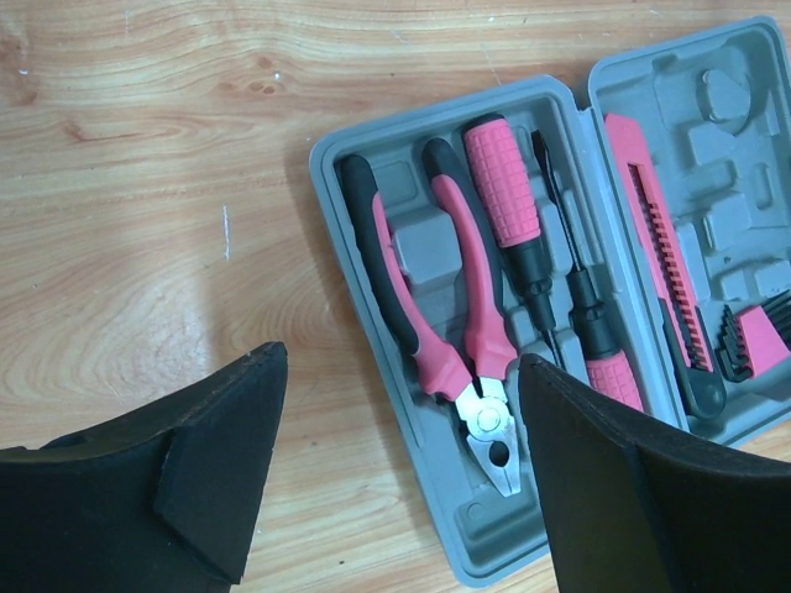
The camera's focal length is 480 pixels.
### The thick pink-handled screwdriver @ column 498, row 167, relative to the gripper: left side or right side?
The thick pink-handled screwdriver @ column 498, row 167 is positioned to the gripper's right.

### Is the tool tip left of the grey plastic tool case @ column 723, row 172?
yes

### How much does the wrist need to advance for the fingertips to be even with the grey plastic tool case (meters)? A rough figure will do.
Projected onto the approach axis, the distance from the fingertips to the grey plastic tool case comes to 0.14 metres.

### I want to know how far the thick pink-handled screwdriver @ column 498, row 167 is from the camera. Answer in meters. A rough figure will do.
From the viewpoint of this photo, the thick pink-handled screwdriver @ column 498, row 167 is 0.21 metres away.

